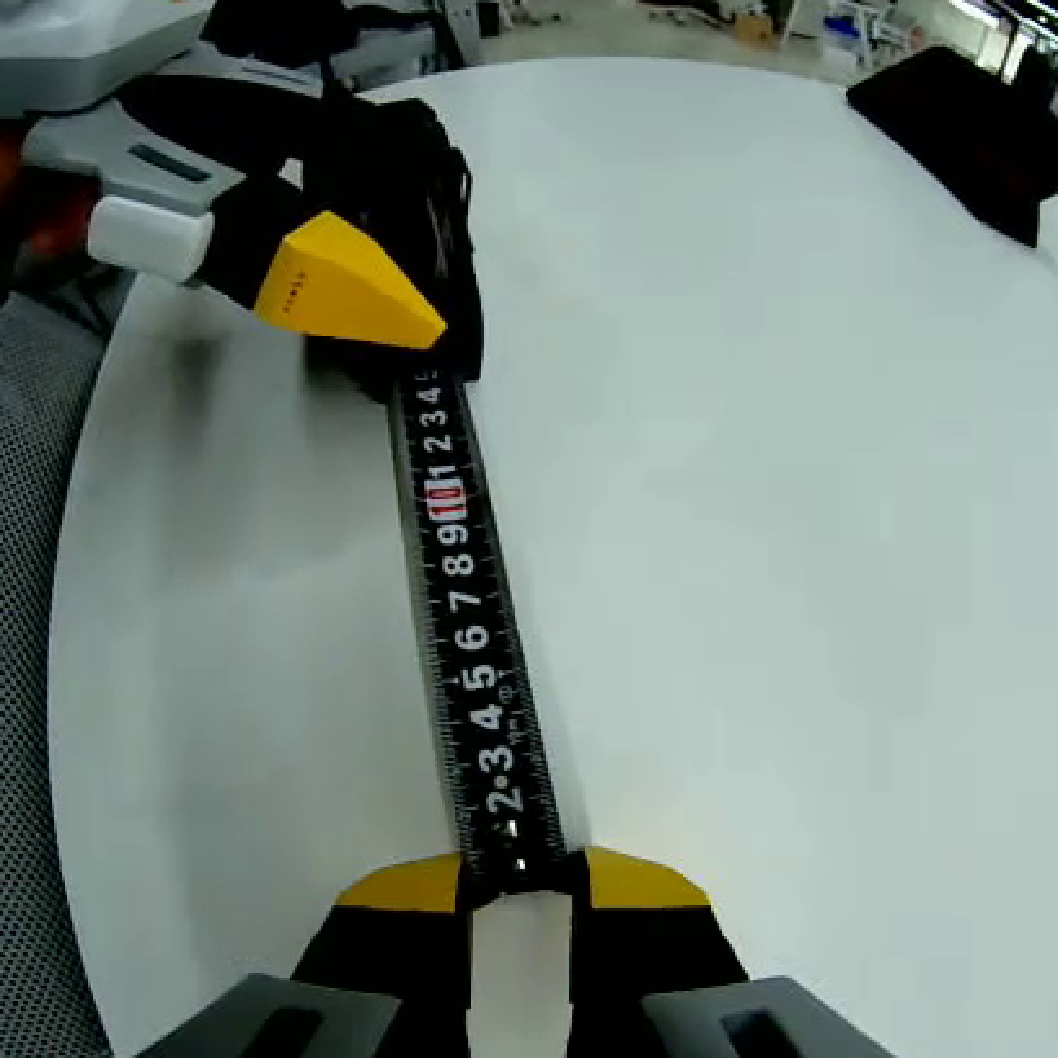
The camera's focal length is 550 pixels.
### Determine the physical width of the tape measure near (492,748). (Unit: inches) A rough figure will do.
1 in

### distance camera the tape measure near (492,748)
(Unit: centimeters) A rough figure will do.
12 cm

